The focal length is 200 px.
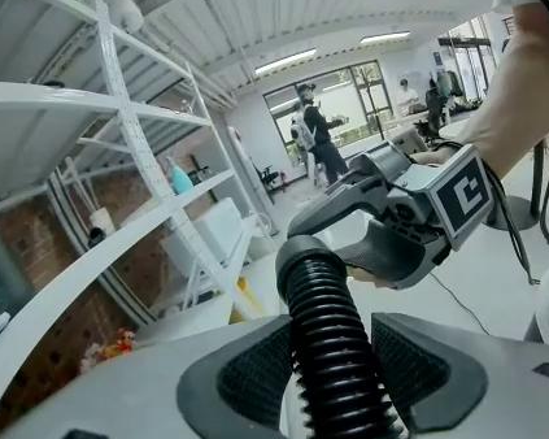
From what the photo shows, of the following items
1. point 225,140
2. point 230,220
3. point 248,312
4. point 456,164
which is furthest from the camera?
point 225,140

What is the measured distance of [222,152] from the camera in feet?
5.176

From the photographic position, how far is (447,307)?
2.706ft

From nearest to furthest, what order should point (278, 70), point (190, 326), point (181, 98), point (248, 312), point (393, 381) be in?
point (393, 381) < point (190, 326) < point (248, 312) < point (181, 98) < point (278, 70)

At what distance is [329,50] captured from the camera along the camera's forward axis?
12.650ft

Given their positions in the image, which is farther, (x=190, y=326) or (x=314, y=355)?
(x=190, y=326)

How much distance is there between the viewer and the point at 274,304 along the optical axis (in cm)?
121.8

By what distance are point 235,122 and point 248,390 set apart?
5702 millimetres

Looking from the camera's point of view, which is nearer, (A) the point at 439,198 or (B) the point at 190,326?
(A) the point at 439,198

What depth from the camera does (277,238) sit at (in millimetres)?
2612

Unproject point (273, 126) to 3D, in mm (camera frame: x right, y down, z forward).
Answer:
(-112, -2460, 5013)

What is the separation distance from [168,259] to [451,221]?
1654mm

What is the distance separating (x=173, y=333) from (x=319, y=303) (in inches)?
34.11

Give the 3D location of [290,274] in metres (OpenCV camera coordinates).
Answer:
(0.010, 0.039, 0.136)

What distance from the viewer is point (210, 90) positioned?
3342 mm

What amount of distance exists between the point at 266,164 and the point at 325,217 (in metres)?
5.301

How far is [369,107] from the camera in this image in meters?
4.624

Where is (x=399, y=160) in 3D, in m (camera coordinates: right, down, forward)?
(0.111, -0.056, 0.150)

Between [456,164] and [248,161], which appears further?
[248,161]

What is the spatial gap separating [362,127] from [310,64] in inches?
90.51

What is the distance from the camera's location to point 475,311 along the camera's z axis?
0.678m

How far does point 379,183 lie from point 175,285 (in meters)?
1.284

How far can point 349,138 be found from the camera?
16.528ft
